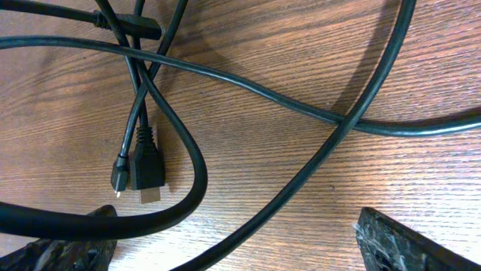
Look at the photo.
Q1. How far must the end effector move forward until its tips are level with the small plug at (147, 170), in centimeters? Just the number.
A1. 6.8

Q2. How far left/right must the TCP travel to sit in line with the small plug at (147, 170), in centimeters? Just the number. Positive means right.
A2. -6.2

